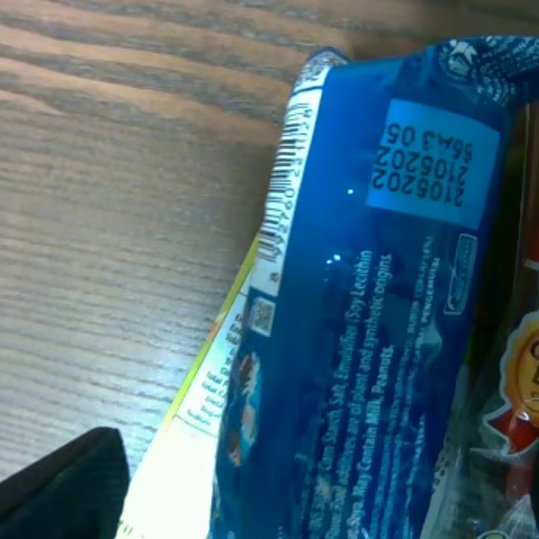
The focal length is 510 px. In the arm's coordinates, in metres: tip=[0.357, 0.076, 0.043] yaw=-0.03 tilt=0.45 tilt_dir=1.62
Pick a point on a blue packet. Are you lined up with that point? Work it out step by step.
Blue packet: at (381, 199)
Going straight down, the gripper lands at: (320, 456)
Error right in the image ≈ 0.010 m
Error up in the image ≈ 0.046 m
Image right, in the arm's axes = (cos(yaw), sin(yaw)) = (cos(-0.03), sin(-0.03)) = (1.000, -0.030)
Image up, in the arm's axes = (-sin(yaw), cos(yaw)) = (0.030, 1.000)
Move = error right × image right + error up × image up = 0.010 × (1.000, -0.030) + 0.046 × (0.030, 1.000) = (0.011, 0.046) m
New position = tip + move = (0.357, 0.076) + (0.011, 0.046) = (0.368, 0.122) m
Length of the move = √(0.011² + 0.046²) = 0.047 m
Lined up (within 0.02 m)? 0.047 ≥ 0.02, so no
